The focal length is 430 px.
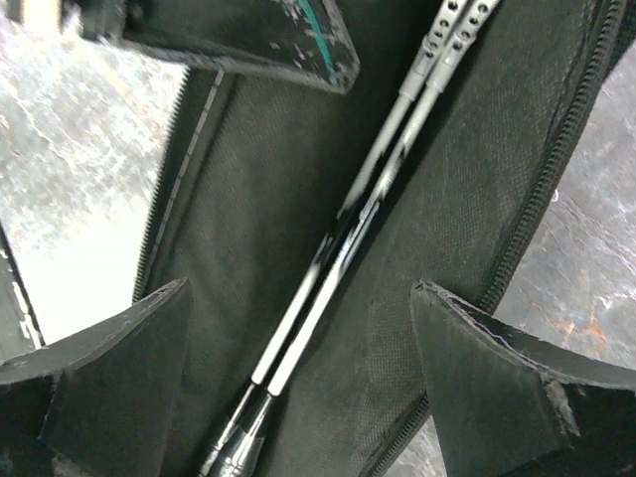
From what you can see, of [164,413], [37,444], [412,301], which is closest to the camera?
[37,444]

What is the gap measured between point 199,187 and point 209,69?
0.044m

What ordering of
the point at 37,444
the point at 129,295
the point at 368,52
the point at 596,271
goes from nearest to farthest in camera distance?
the point at 37,444 → the point at 368,52 → the point at 596,271 → the point at 129,295

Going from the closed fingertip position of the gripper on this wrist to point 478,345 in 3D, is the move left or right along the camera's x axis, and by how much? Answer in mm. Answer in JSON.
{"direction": "right", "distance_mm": 40}

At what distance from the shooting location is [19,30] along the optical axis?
0.393 metres

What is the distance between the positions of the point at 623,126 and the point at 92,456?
0.336 metres

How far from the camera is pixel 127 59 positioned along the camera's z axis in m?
0.366

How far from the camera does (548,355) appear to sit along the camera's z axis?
0.083 metres

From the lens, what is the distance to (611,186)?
0.931ft

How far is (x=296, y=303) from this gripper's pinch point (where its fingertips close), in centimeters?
7.4

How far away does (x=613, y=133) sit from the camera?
28.4 centimetres

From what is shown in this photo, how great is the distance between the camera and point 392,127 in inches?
7.64

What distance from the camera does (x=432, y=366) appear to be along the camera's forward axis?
12.6cm

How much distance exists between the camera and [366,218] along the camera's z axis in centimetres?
20.4

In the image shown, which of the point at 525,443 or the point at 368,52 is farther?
the point at 368,52

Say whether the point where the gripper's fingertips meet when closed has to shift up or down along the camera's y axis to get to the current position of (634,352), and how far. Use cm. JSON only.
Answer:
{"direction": "down", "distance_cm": 5.5}

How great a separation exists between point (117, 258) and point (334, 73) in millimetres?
288

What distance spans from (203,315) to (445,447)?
12.3 centimetres

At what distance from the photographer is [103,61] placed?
371 millimetres

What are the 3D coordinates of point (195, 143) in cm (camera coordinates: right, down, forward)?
(-4.4, -3.4, 15.2)

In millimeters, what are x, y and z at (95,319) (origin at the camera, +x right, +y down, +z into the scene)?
(-192, 70, 365)

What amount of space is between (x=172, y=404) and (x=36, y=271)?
1.101 feet

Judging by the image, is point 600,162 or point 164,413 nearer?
point 164,413

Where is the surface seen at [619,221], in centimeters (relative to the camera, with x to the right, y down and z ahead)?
(19.5, -1.1, 28.2)

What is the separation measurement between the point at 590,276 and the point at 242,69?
0.264 m

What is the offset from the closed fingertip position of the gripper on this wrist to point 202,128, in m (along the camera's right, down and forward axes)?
(-0.035, -0.056, 0.001)

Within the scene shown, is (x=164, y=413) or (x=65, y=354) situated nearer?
(x=65, y=354)
